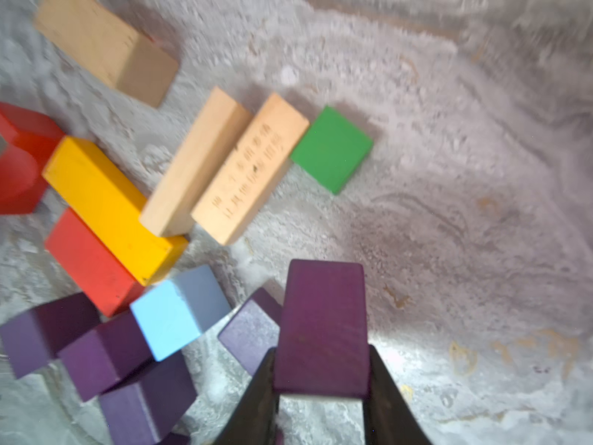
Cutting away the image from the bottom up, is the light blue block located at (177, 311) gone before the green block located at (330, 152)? yes
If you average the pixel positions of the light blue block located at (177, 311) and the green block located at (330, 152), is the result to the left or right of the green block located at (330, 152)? left
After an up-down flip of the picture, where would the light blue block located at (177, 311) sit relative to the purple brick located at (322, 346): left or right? left
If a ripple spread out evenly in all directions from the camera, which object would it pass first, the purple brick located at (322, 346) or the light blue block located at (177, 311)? the purple brick
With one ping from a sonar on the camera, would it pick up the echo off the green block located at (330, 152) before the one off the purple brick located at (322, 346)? no
